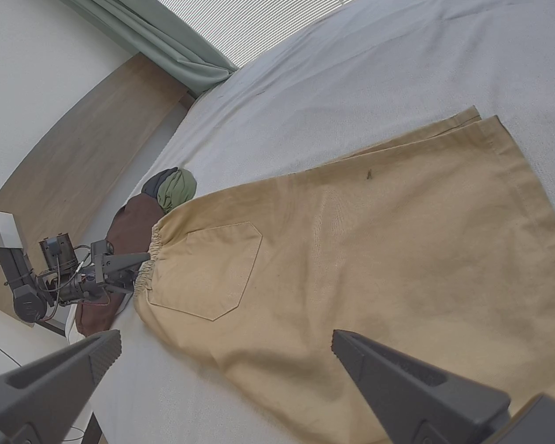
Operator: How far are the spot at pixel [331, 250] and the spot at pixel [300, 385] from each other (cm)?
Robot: 11.5
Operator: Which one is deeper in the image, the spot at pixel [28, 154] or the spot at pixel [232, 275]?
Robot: spot at pixel [28, 154]
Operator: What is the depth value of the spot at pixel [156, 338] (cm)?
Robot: 27.5
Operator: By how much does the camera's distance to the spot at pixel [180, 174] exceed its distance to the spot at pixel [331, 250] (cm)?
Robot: 31.5
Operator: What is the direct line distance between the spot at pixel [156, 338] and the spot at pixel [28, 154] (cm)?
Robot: 97.1
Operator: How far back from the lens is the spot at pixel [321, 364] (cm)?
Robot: 14.9
